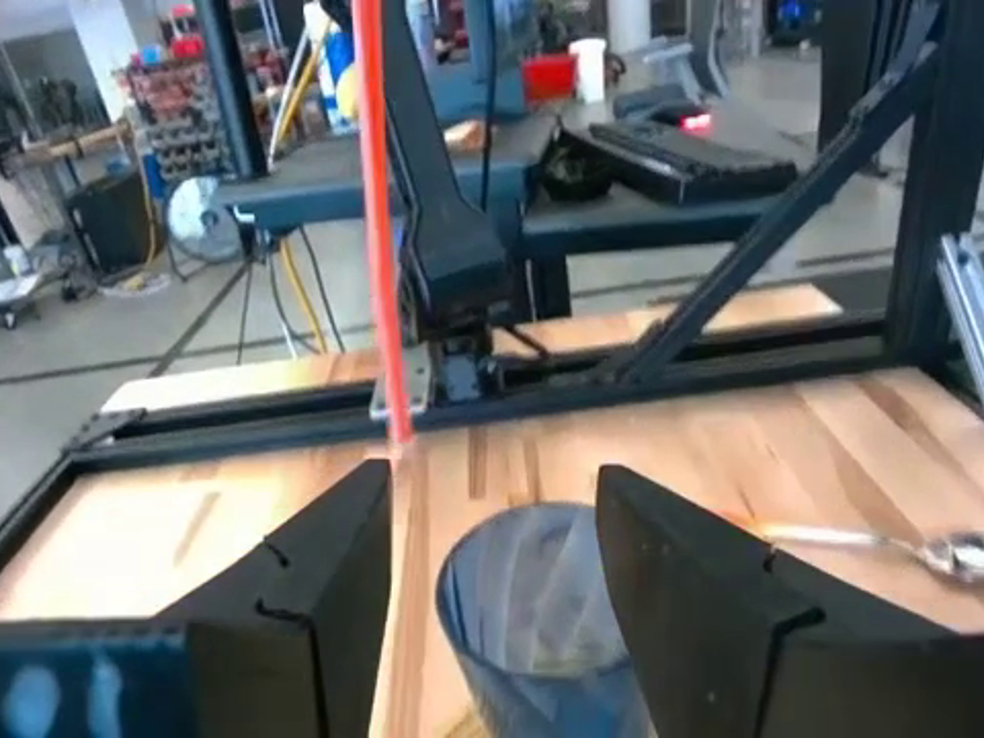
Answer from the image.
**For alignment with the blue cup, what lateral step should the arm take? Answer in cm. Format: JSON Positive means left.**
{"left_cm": -2.7}

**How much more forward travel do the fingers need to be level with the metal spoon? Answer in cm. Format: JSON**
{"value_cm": 20.2}

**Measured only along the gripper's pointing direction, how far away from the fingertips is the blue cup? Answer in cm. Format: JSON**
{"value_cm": 13.8}

